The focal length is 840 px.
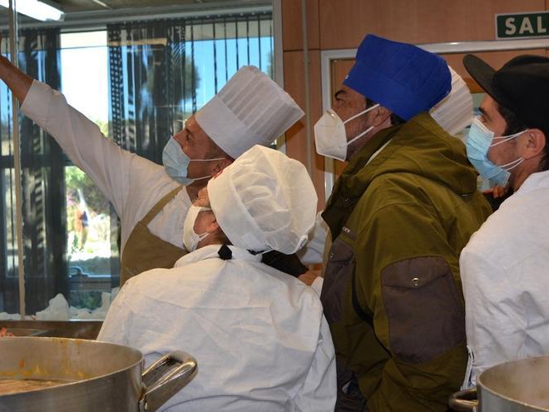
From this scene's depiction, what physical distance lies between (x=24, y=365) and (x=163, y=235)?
47.6 inches

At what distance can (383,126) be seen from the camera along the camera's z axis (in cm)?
220

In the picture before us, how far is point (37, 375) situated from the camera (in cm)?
129

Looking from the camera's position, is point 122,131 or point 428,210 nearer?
point 428,210

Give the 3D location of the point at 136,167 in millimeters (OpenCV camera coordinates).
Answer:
(-422, -117, 2575)

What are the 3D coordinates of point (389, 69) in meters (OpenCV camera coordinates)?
(0.29, -0.35, 2.16)

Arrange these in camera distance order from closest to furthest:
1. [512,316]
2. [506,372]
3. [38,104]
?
1. [506,372]
2. [512,316]
3. [38,104]

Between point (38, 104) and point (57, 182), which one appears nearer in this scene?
point (38, 104)

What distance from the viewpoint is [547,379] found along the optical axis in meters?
1.12

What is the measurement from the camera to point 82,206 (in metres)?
3.59

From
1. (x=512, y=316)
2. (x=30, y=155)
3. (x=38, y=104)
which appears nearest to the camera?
(x=512, y=316)

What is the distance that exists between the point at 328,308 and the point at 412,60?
2.23 ft

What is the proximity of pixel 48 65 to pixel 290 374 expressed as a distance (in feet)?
7.58

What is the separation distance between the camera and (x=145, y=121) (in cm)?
357

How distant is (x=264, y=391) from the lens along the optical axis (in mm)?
1654

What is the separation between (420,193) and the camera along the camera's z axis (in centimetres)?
183

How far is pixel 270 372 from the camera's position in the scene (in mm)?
1664

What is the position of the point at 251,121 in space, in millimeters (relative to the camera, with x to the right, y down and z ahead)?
(-69, -255, 2560)

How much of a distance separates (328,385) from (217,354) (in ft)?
0.92

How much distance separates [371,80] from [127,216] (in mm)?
873

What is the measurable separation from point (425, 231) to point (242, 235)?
1.24 feet

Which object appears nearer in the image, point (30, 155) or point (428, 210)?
point (428, 210)

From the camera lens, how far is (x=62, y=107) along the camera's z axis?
252 centimetres
